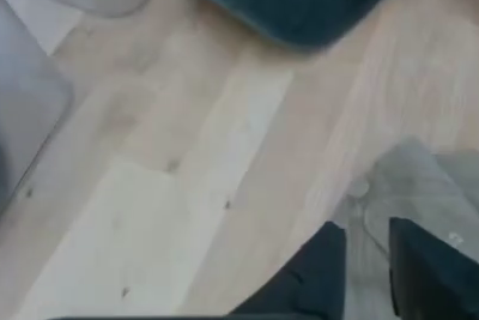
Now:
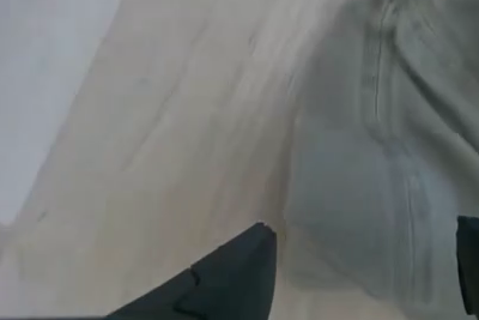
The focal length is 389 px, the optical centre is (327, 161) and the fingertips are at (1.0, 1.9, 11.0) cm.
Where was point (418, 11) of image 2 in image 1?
[375, 207]
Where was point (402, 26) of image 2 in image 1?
[367, 216]
